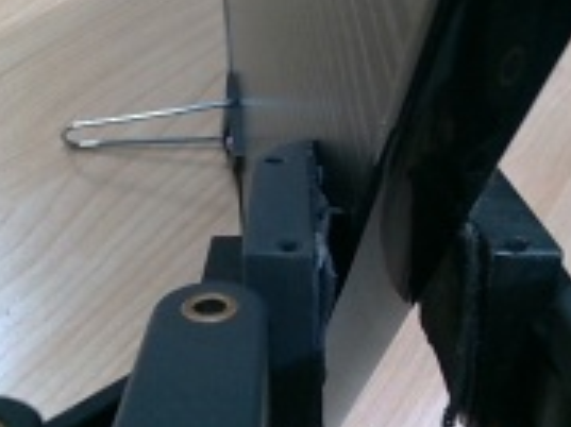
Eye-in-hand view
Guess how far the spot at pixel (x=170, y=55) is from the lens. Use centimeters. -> Depth: 33 cm.
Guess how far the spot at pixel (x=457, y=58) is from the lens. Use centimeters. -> Depth: 6 cm.
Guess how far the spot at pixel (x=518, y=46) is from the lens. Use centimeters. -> Depth: 6 cm.
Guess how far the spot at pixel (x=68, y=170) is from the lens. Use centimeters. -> Depth: 28 cm.
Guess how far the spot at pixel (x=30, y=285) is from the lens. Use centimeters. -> Depth: 25 cm.
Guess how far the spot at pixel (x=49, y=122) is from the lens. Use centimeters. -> Depth: 29 cm.
